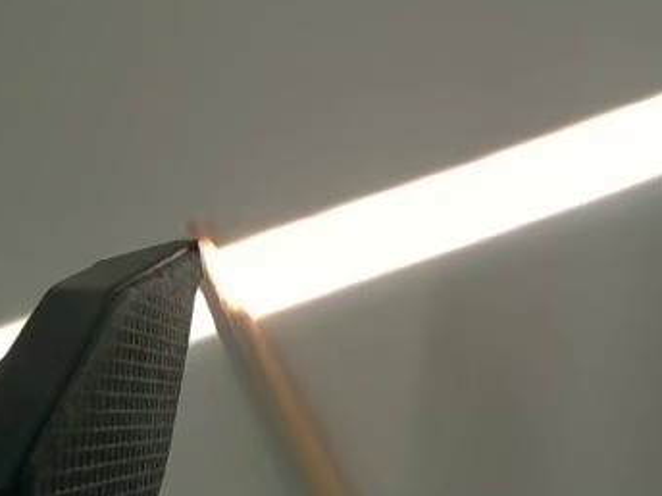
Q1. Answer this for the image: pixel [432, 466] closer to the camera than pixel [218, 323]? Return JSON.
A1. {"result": true}

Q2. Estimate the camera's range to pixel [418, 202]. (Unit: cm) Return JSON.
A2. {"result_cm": 19.4}

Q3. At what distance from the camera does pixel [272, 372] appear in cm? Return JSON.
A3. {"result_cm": 17.8}

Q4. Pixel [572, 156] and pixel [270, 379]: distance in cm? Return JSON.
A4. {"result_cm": 9.3}

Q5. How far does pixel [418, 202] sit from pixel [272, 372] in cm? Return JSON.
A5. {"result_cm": 5.6}

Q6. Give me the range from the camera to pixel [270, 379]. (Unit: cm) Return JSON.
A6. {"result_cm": 17.7}

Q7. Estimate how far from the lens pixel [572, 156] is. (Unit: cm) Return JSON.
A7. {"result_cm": 18.9}

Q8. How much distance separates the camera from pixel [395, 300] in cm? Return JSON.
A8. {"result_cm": 18.0}

